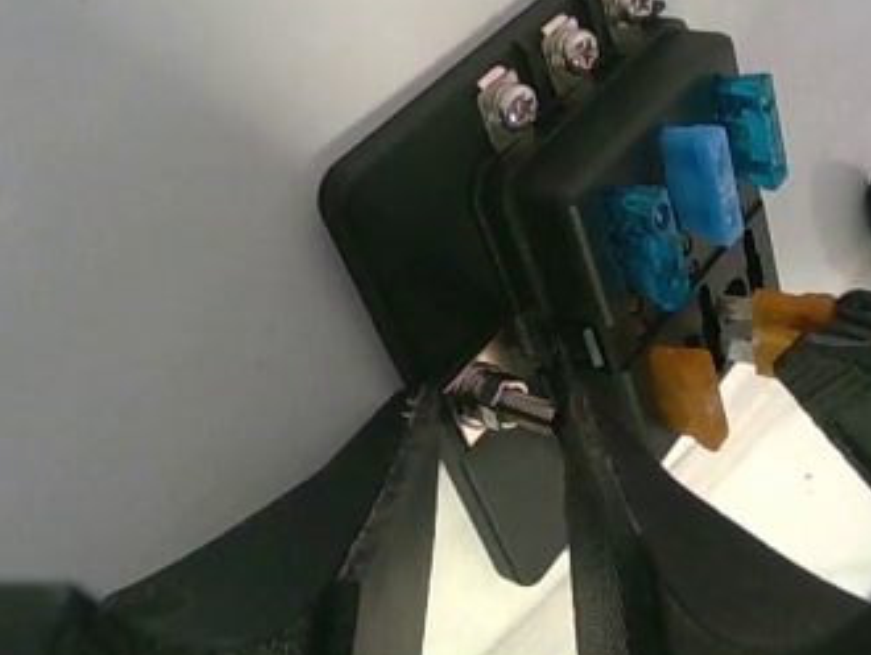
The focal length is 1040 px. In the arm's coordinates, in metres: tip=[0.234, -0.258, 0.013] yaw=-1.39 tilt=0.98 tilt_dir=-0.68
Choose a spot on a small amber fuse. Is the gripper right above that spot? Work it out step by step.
Small amber fuse: pixel (684, 373)
Spot straight below the gripper: (455, 398)
Gap right in the picture ≈ 0.028 m
Gap up in the picture ≈ 0.002 m
Picture right, in the arm's axes = (cos(yaw), sin(yaw)) = (cos(-1.39), sin(-1.39)) = (0.180, -0.984)
Picture up, in the arm's axes = (-sin(yaw), cos(yaw)) = (0.984, 0.180)
Move = gap right × picture right + gap up × picture up = 0.028 × (0.180, -0.984) + 0.002 × (0.984, 0.180) = (0.007, -0.027) m
Goal = tip + move = (0.234, -0.258) + (0.007, -0.027) = (0.241, -0.285) m
Distance to move = √(0.007² + (-0.027)²) = 0.028 m
Lined up (within 0.02 m)? 0.028 ≥ 0.02, so no
